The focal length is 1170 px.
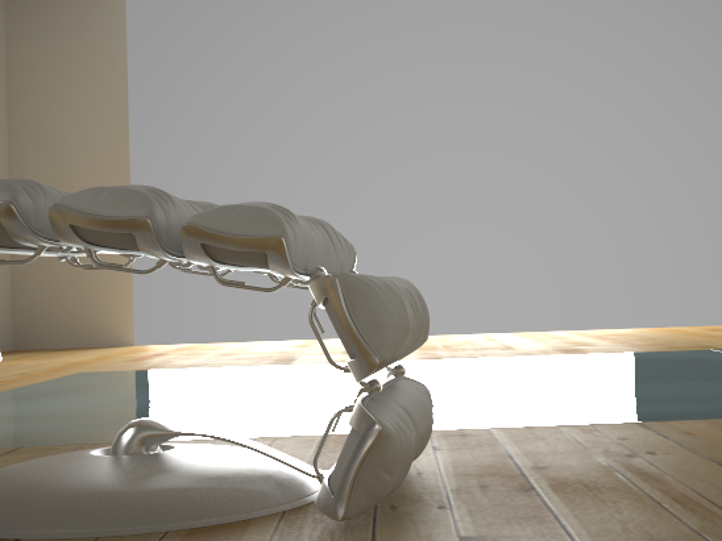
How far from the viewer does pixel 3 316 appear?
7.27 m

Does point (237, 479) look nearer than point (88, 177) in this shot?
Yes

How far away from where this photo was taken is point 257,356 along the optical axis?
557cm

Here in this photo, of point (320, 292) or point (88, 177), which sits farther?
point (88, 177)

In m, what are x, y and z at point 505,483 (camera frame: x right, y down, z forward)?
(0.20, 0.30, 1.64)

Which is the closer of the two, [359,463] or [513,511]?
[359,463]

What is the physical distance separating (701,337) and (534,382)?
8.75ft

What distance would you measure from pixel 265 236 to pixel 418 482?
0.51 m

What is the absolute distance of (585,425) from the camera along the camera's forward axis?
2.28 metres

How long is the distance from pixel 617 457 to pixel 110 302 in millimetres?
5902

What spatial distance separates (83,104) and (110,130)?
0.75 ft

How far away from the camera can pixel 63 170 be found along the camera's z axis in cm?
743

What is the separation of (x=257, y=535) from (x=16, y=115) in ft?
21.4

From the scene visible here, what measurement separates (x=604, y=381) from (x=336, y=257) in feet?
5.89

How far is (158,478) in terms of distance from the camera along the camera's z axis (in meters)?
1.51

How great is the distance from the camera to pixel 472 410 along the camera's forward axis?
2.67 m

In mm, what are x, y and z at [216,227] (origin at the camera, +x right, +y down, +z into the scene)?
(-167, -51, 1383)

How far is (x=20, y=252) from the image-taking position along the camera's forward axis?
1.65m

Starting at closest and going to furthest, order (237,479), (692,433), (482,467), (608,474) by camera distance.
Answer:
1. (237,479)
2. (608,474)
3. (482,467)
4. (692,433)

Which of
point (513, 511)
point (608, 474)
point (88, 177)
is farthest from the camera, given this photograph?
point (88, 177)

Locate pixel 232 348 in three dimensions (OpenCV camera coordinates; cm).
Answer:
(-70, 43, 656)

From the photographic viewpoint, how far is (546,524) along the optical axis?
134cm

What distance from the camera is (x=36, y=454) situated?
86.7 inches
